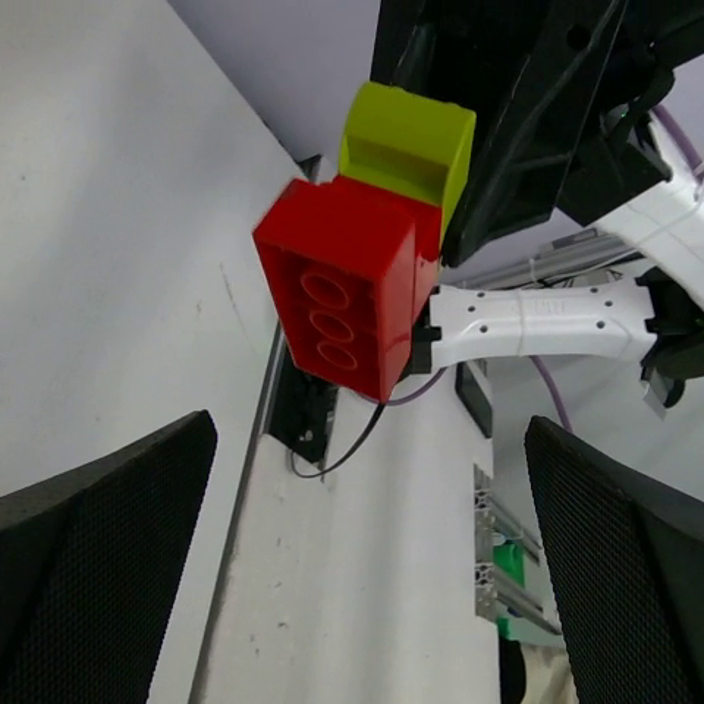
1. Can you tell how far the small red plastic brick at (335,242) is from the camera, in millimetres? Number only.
117
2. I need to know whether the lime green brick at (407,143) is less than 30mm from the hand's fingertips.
Nope
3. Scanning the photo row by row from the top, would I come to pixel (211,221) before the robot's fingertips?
Yep
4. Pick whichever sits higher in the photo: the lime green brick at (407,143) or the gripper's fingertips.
The lime green brick at (407,143)
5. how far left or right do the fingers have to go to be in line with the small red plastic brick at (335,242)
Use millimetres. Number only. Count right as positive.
-5
